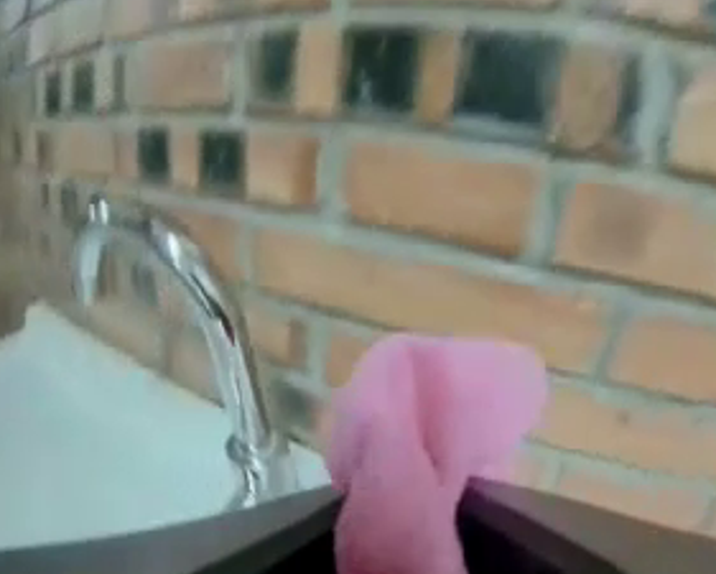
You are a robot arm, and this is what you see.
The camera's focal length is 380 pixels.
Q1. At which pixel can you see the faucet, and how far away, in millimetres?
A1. (228, 330), 207 mm

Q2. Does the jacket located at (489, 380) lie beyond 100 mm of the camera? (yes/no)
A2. Can't see any jacket.

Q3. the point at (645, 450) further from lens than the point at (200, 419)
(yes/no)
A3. No.

